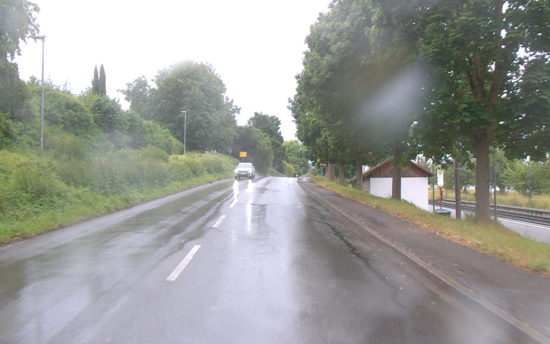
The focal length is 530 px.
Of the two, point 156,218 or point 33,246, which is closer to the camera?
point 33,246

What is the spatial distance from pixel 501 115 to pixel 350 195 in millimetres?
12419

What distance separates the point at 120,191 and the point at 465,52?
13463 mm

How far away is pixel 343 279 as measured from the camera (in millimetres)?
7293

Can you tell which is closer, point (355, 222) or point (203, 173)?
point (355, 222)

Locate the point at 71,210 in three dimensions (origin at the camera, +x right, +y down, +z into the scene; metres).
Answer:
(-5.21, 0.93, 13.62)

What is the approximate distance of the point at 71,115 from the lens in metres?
37.2

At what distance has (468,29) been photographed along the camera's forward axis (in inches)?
472

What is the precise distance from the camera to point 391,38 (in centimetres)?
1473

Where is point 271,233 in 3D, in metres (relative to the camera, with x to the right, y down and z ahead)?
(-0.08, 1.32, 11.87)

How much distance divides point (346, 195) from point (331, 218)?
10080mm

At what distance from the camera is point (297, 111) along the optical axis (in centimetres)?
5144

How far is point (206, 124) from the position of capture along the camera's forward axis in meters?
69.4

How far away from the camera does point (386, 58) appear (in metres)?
14.2

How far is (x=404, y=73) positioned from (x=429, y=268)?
7469mm

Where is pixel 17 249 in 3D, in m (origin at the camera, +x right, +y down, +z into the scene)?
(-4.50, 1.29, 9.35)

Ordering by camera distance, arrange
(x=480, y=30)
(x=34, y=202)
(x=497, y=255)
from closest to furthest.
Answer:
1. (x=497, y=255)
2. (x=480, y=30)
3. (x=34, y=202)

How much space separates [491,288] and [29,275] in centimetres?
1127

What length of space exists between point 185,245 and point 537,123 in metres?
8.52

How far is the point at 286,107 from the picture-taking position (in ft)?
176

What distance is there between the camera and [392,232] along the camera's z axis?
1171 cm

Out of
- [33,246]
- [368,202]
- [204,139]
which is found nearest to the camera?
[33,246]

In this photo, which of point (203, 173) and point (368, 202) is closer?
point (368, 202)
